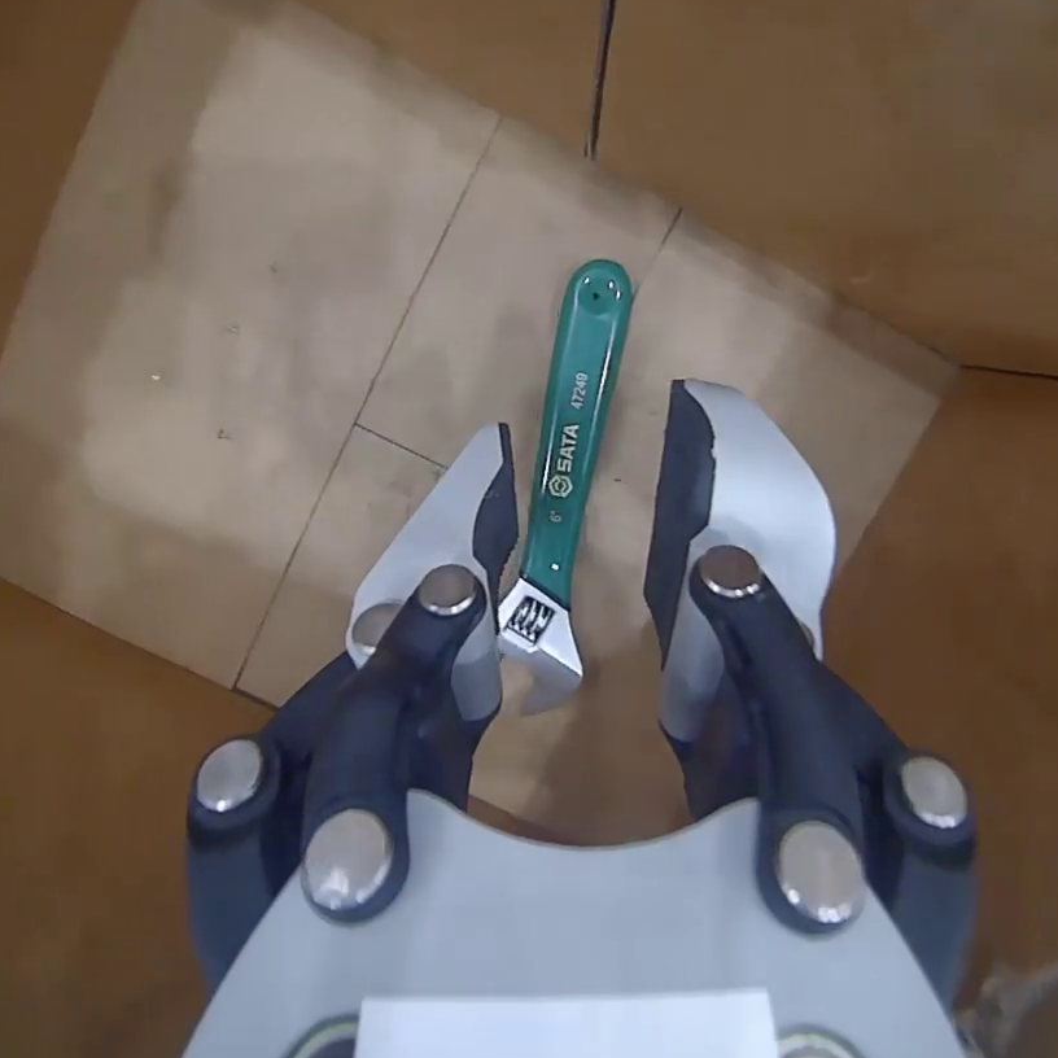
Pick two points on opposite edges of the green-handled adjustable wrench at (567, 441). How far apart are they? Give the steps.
Physical size ≈ 15.6 cm
Opposite edges: (531, 711), (592, 263)
Apparent size = √((592 − 531)² + (711 − 263)²) = 452 px
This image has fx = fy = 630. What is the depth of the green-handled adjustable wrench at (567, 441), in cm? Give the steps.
Depth = focal length × physical size / apparent size = 630 × 15.6 / 452 = 21.7 cm
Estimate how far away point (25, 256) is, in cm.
19.5
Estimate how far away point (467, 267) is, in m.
0.202
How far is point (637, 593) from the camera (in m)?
0.223
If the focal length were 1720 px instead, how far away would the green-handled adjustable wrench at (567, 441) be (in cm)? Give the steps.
Depth = focal length × physical size / apparent size = 1720 × 15.6 / 452 = 59.4 cm
